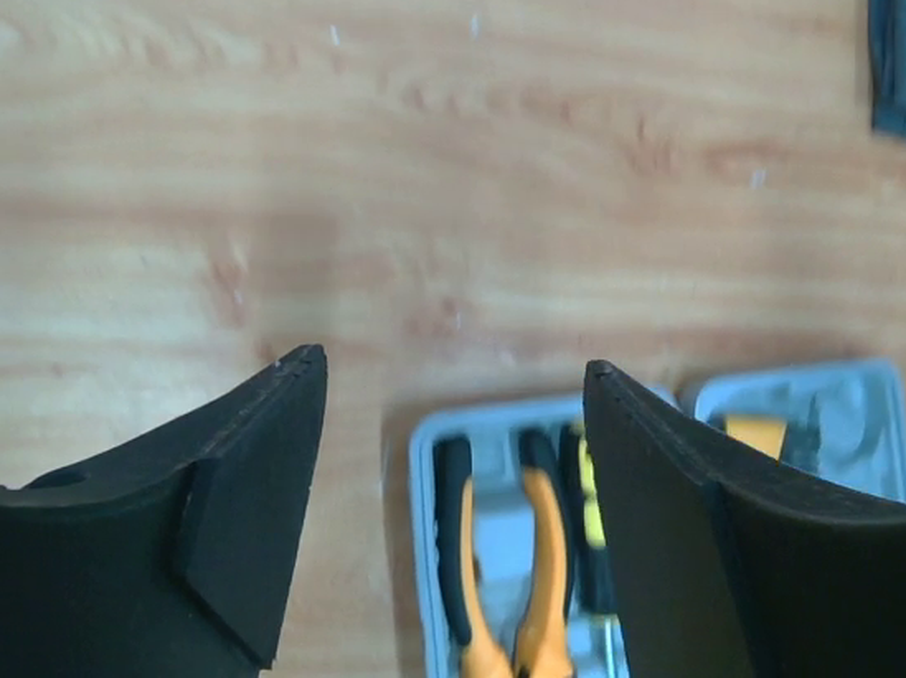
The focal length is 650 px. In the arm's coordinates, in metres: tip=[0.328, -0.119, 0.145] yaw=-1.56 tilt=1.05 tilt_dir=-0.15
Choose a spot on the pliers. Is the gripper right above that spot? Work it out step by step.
Pliers: at (472, 640)
Going straight down, the gripper lands at: (374, 375)
Offset right in the picture ≈ 0.039 m
Offset up in the picture ≈ -0.101 m
Picture right, in the arm's axes = (cos(yaw), sin(yaw)) = (cos(-1.56), sin(-1.56)) = (0.011, -1.000)
Picture up, in the arm's axes = (-sin(yaw), cos(yaw)) = (1.000, 0.011)
Move = offset right × picture right + offset up × picture up = 0.039 × (0.011, -1.000) + (-0.101) × (1.000, 0.011) = (-0.101, -0.040) m
Target = tip + move = (0.328, -0.119) + (-0.101, -0.040) = (0.227, -0.159) m
Distance to move = √((-0.101)² + (-0.040)²) = 0.109 m
Lined up (within 0.02 m)? 0.109 ≥ 0.02, so no
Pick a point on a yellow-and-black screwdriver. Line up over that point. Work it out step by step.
Yellow-and-black screwdriver: at (571, 446)
Going straight down, the gripper lands at: (374, 375)
Offset right in the picture ≈ 0.081 m
Offset up in the picture ≈ -0.028 m
Picture right, in the arm's axes = (cos(yaw), sin(yaw)) = (cos(-1.56), sin(-1.56)) = (0.011, -1.000)
Picture up, in the arm's axes = (-sin(yaw), cos(yaw)) = (1.000, 0.011)
Move = offset right × picture right + offset up × picture up = 0.081 × (0.011, -1.000) + (-0.028) × (1.000, 0.011) = (-0.027, -0.081) m
Target = tip + move = (0.328, -0.119) + (-0.027, -0.081) = (0.301, -0.200) m
Distance to move = √((-0.027)² + (-0.081)²) = 0.085 m
Lined up before moving (within 0.02 m)? 0.085 ≥ 0.02, so no
